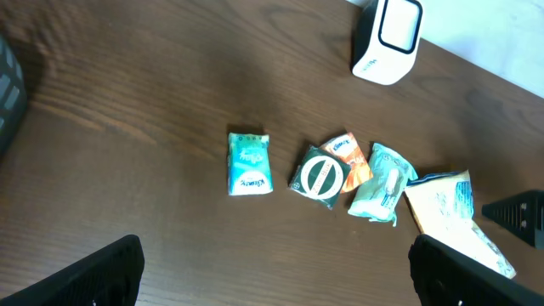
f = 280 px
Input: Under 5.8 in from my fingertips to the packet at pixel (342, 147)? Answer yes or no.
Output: No.
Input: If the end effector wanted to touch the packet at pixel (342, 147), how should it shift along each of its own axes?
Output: Right: 3.8 in, down: 3.6 in, forward: 11.1 in.
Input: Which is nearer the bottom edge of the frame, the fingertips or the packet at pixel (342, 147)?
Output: The fingertips.
